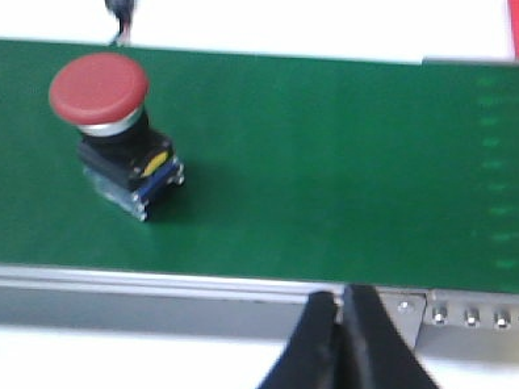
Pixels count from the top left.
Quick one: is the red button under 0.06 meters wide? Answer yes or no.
Yes
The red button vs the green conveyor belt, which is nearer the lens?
The red button
